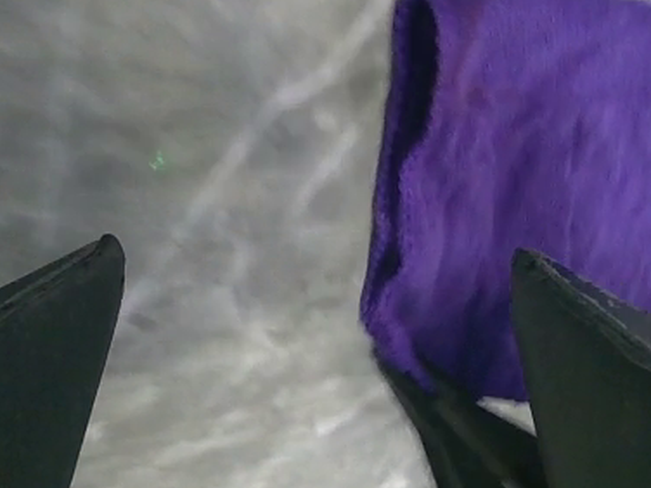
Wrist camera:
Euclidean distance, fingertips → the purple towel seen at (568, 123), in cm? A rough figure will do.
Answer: around 15 cm
